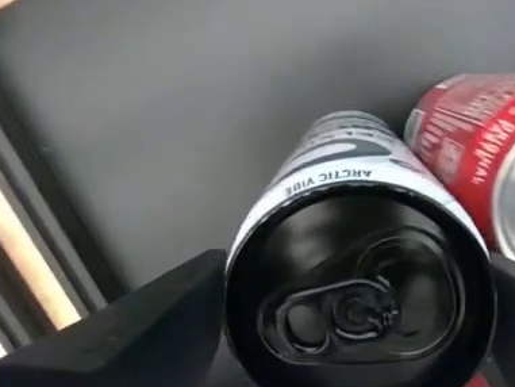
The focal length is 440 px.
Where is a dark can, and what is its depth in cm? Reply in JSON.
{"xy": [360, 283], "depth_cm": 8.9}
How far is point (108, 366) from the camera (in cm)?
5.6
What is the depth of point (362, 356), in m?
0.093
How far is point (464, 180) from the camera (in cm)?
12.7
